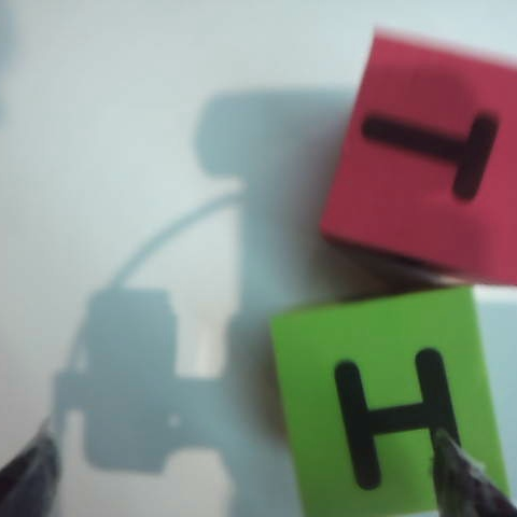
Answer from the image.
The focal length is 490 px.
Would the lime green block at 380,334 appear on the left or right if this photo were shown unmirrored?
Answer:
right
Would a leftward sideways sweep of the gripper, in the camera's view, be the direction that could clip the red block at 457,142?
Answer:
no
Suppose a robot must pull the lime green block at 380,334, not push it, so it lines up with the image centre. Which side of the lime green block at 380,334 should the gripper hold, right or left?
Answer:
left
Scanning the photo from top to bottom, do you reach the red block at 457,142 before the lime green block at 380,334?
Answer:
yes
